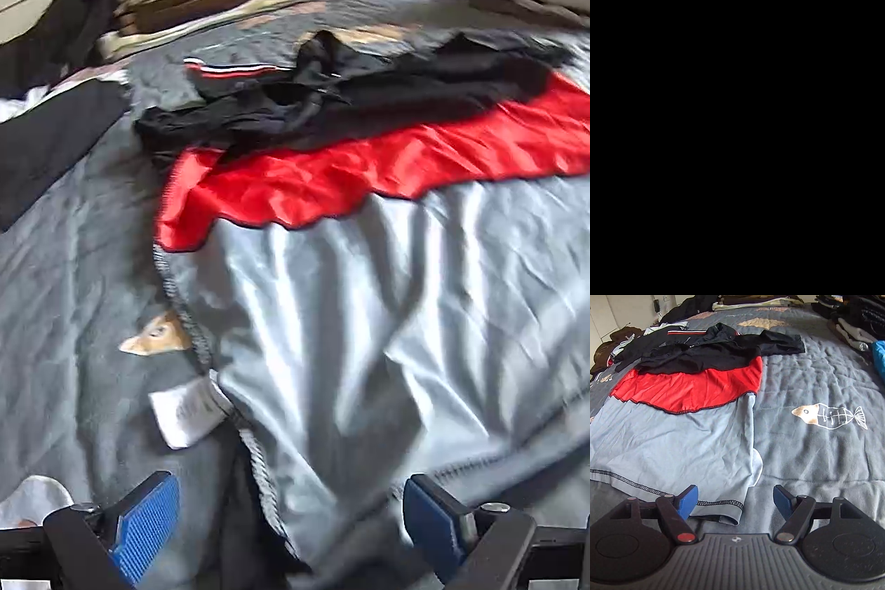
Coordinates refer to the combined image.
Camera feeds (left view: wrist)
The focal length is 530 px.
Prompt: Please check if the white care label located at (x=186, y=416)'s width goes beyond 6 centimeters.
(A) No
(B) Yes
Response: A

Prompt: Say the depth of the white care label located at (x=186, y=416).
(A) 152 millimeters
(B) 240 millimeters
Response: B

